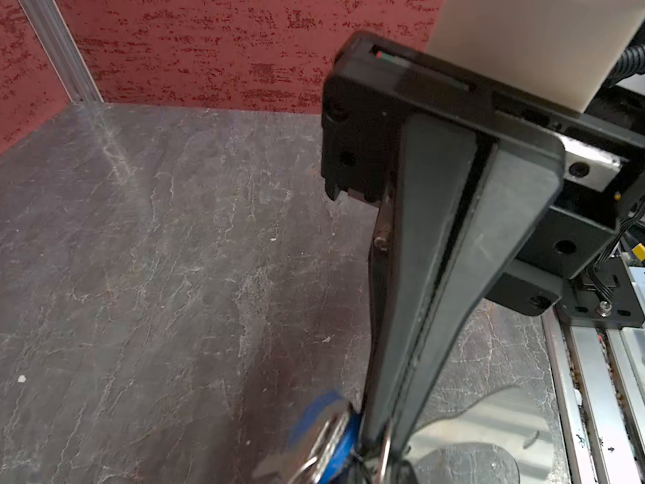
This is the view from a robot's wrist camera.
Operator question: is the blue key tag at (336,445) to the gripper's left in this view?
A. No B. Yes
B
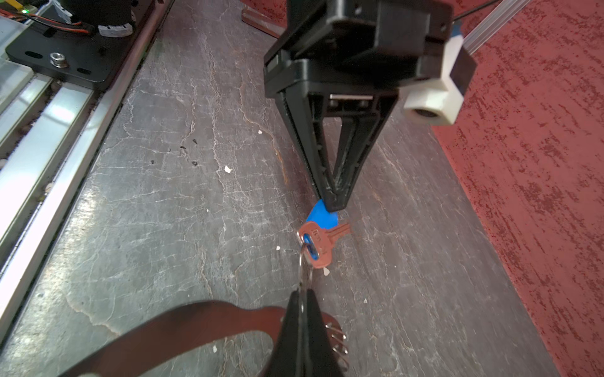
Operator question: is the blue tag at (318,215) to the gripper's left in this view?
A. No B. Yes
A
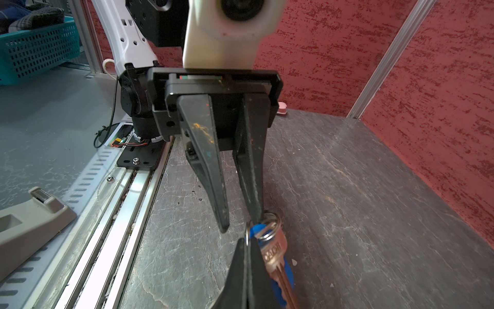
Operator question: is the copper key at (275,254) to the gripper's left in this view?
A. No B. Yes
A
